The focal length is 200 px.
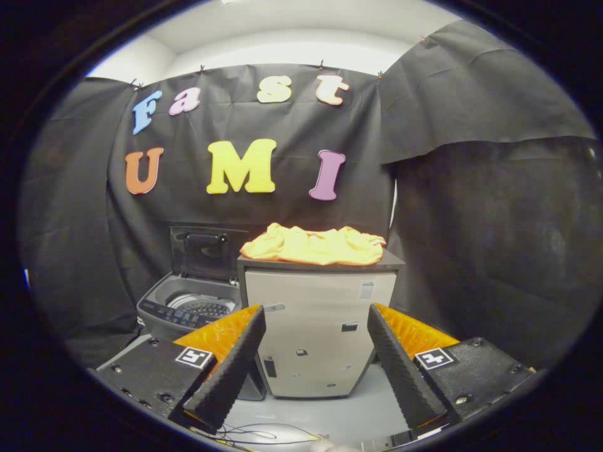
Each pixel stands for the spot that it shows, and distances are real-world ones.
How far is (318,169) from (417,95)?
64.0 centimetres

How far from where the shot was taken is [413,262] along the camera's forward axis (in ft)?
2.56

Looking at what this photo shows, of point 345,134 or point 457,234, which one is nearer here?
point 457,234

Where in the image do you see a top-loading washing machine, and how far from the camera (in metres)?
(190, 307), 0.639 metres

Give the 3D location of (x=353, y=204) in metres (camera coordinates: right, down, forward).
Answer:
(0.268, -0.129, 1.013)

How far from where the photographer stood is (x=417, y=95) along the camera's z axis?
526 mm

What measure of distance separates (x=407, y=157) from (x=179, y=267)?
106.8 cm

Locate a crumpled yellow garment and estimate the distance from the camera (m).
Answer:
[315,246], 0.488 m

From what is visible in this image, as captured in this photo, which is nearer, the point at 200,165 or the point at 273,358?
the point at 273,358

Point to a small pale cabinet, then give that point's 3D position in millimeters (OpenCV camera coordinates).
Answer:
(318, 333), at (38, 321, 458)

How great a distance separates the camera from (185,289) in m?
0.70

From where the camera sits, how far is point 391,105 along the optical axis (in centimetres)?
74.6

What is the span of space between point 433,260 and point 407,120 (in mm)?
669

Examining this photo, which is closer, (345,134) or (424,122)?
(424,122)

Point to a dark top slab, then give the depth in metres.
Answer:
[391, 260], 0.434 metres

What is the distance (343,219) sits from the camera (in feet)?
3.43

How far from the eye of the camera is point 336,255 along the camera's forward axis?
1.426 ft

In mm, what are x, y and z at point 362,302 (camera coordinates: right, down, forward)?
(140, 211, 434)

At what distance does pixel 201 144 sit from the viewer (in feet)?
3.01

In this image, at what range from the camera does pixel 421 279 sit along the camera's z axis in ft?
2.35

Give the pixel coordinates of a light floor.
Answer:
(347, 420)

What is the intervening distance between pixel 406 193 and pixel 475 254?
47.5 cm
